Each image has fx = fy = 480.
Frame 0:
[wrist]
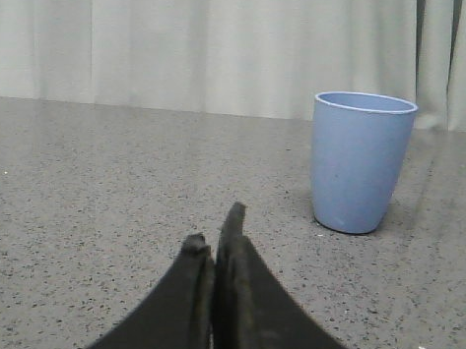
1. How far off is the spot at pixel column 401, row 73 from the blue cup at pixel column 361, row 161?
Approx. 45.6 cm
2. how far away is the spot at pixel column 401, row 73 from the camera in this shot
Approx. 76.3 cm
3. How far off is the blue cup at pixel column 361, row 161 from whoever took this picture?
Approx. 36.6 cm
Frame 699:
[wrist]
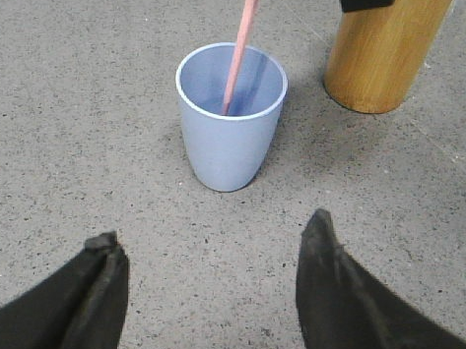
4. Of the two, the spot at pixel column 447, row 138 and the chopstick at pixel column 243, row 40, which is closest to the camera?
The chopstick at pixel column 243, row 40
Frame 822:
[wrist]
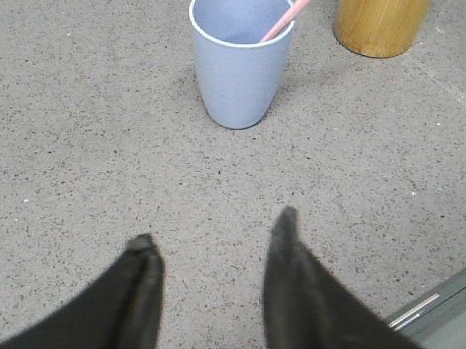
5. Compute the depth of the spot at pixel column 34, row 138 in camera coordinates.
Approx. 41.0 cm
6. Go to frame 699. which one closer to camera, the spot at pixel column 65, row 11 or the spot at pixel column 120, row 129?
The spot at pixel column 120, row 129
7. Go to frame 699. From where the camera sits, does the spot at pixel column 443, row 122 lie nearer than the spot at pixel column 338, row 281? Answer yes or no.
No
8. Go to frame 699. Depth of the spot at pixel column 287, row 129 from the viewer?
Approx. 45.2 cm
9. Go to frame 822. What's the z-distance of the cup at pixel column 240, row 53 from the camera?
Approx. 33.4 cm
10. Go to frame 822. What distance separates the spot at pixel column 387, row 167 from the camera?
Approx. 40.6 cm
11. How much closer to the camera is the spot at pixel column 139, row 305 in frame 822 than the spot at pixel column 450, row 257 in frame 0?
28.4 cm
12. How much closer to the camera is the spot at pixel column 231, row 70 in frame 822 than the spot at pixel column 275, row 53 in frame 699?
16.7 cm
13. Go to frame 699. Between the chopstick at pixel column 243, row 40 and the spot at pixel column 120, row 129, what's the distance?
Approx. 17.7 cm
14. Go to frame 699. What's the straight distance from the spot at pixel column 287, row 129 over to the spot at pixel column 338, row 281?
Approx. 36.1 cm
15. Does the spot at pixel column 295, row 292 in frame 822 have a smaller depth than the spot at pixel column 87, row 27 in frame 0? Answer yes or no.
Yes
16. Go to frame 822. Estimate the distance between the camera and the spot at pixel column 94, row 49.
Approx. 47.6 cm
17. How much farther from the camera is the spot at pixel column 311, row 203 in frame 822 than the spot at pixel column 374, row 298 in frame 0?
7.0 cm
